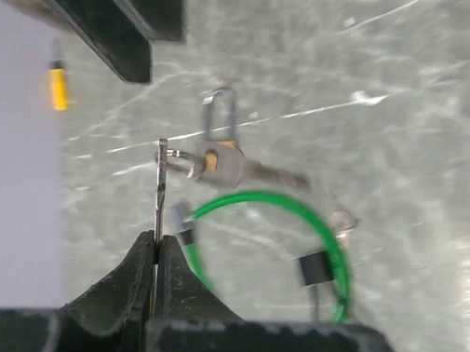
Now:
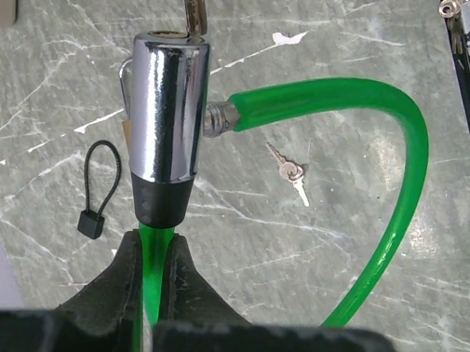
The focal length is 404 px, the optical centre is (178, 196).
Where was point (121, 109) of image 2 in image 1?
[201, 131]
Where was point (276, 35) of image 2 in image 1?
[357, 94]
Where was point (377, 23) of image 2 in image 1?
[457, 100]
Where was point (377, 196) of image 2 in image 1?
[423, 266]
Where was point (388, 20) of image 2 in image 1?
[469, 99]
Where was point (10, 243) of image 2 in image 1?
[71, 230]
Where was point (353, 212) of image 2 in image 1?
[394, 277]
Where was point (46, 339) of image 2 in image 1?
on the gripper
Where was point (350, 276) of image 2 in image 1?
hidden
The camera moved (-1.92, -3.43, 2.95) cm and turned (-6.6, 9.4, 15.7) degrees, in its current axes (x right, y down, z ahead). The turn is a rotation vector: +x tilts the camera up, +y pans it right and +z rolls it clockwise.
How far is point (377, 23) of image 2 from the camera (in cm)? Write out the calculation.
Same point in image 1: (457, 100)
Lens distortion: small
Corrected for the turn = (457, 100) rotated by (6.6, -9.4, -15.7) degrees = (339, -1)
Parallax in x = 339 − 377 = -38 px
Pixels from centre = 339 − 178 = 161 px
Depth = (focal length × move right − pixels from centre × move ahead) ÷ parallax = (404 × (-1.92) − 161 × 2.95) ÷ (-38) = (-775.68 − 474.95) ÷ (-38) = -1250.63 ÷ (-38) = 32.9 cm
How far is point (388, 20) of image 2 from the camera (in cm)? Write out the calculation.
Same point in image 1: (469, 99)
Lens distortion: small
Corrected for the turn = (469, 99) rotated by (6.6, -9.4, -15.7) degrees = (349, -4)
Parallax in x = 349 − 388 = -39 px
Pixels from centre = 349 − 178 = 171 px
Depth = (focal length × move right − pixels from centre × move ahead) ÷ parallax = (404 × (-1.92) − 171 × 2.95) ÷ (-39) = (-775.68 − 504.45) ÷ (-39) = -1280.13 ÷ (-39) = 32.8 cm
